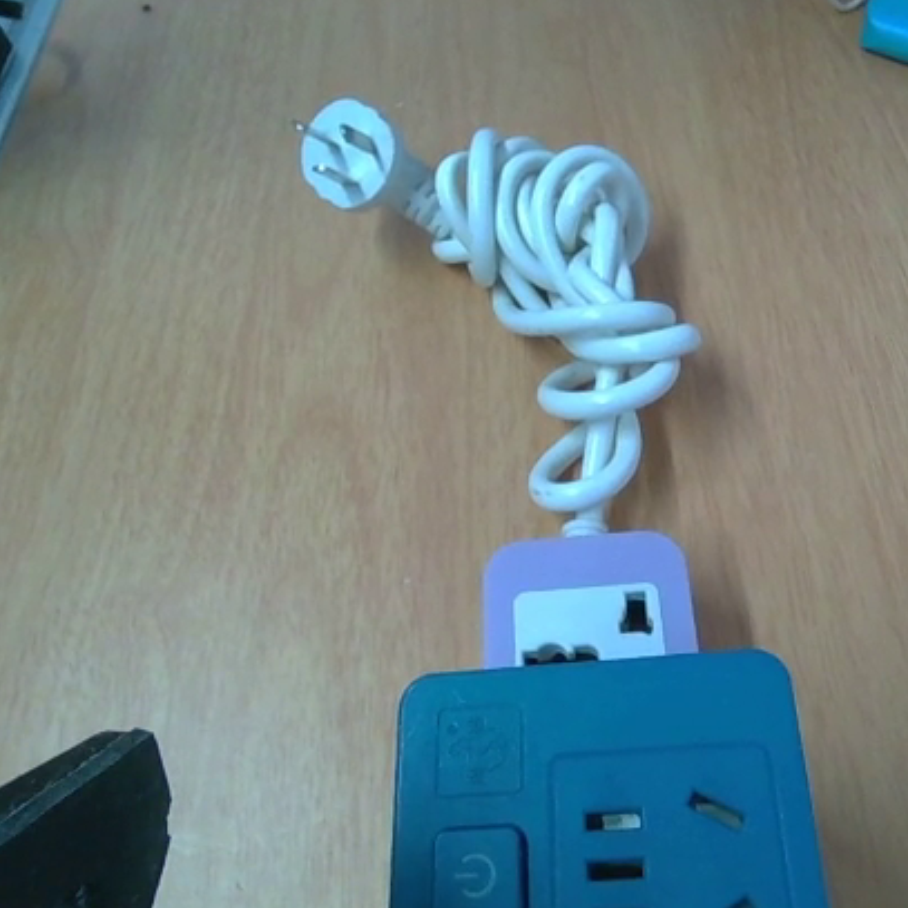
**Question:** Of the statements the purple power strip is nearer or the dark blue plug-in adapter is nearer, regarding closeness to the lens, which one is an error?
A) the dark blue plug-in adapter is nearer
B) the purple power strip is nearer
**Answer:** B

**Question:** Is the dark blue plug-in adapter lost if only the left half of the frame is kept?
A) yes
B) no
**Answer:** A

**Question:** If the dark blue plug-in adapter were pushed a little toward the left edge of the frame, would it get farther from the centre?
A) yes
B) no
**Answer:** B

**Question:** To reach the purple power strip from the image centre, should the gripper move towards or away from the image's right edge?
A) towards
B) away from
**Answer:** A

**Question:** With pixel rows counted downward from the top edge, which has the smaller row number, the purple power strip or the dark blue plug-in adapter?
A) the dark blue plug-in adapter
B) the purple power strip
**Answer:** B

